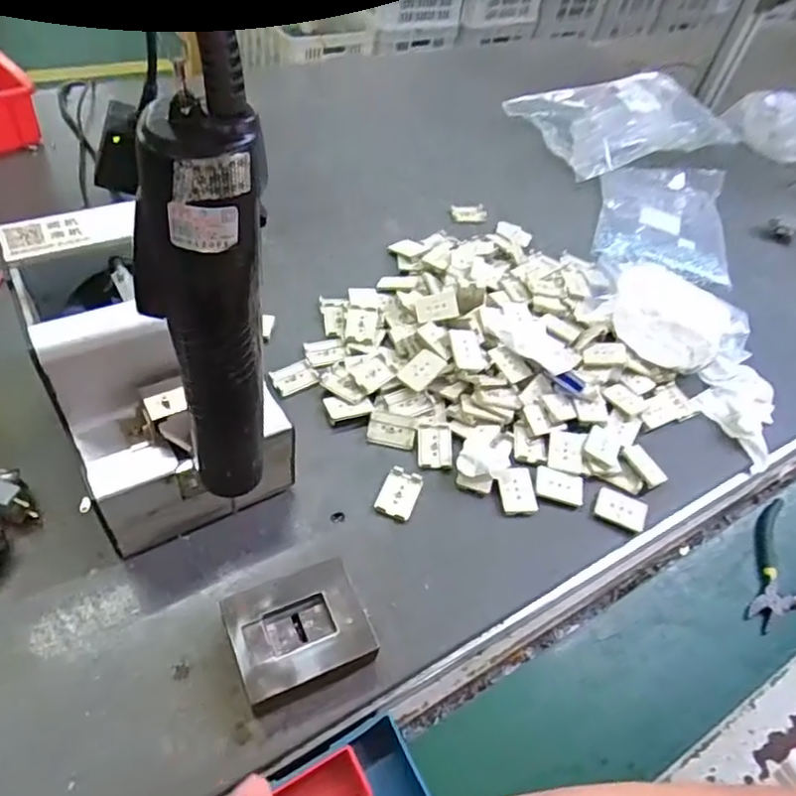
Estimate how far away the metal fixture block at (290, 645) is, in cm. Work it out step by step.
Endpoints: (235, 661), (366, 612)
Physical size ≈ 8.7 cm
Apparent size = sqrt((366 - 235)^2 + (661 - 612)^2) = 140 px
Focal length ≈ 610 px
Depth = focal length * physical size / apparent size = 610 * 8.7 / 140 = 37.9 cm
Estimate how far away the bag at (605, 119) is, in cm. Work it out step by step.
Endpoints: (502, 104), (735, 141)
Physical size ≈ 31.8 cm
Apparent size = sqrt((735 - 502)^2 + (141 - 104)^2) = 236 px
Depth = focal length * physical size / apparent size = 610 * 31.8 / 236 = 82.2 cm
